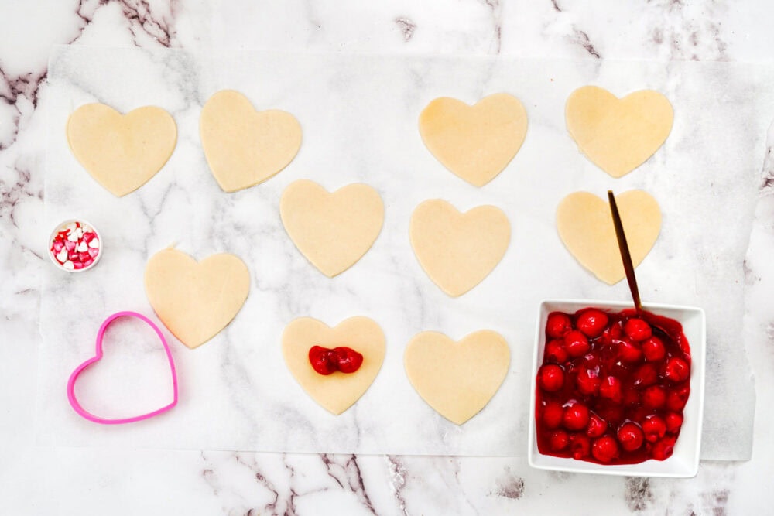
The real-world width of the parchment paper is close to 315 millimeters.
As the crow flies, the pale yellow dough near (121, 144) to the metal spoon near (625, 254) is 397 millimeters.
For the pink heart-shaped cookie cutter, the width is 92 millimeters.
